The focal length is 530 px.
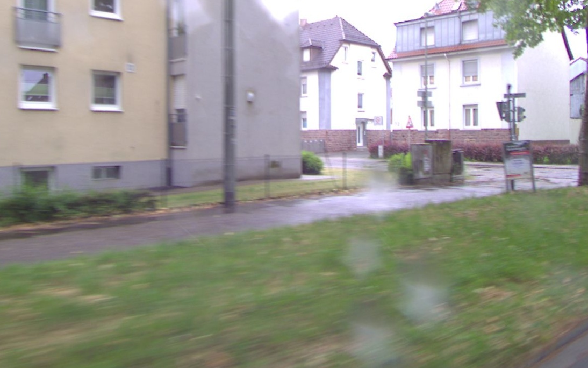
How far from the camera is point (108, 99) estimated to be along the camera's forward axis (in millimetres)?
15922

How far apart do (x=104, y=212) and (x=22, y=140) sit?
5.17m

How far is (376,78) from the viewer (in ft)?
169

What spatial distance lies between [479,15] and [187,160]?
93.5 feet

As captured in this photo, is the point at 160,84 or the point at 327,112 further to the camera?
the point at 327,112

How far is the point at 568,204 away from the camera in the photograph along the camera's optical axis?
1047 cm

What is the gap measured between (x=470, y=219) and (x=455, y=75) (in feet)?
103

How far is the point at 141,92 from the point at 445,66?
1079 inches

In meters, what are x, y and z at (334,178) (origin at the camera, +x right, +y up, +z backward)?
(1.39, 0.18, -18.77)

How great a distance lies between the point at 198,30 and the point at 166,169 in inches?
175

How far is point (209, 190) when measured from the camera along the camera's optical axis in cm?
1560

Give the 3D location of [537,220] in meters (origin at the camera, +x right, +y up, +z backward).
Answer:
(3.75, -0.52, -8.54)

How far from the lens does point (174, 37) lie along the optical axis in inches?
659

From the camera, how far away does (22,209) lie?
9.73m

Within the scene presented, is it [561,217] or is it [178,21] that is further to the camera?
[178,21]

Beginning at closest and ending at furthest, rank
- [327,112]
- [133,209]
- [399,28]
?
1. [133,209]
2. [399,28]
3. [327,112]

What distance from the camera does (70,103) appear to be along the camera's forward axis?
15.0 meters

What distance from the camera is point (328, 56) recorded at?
46600 millimetres

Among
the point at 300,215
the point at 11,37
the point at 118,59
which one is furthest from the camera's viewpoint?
the point at 118,59

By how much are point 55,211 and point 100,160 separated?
5.81 meters

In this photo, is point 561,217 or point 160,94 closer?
point 561,217

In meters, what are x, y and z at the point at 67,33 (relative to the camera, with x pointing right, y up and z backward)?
(-6.54, 4.15, -14.74)

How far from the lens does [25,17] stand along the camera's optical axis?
1427cm
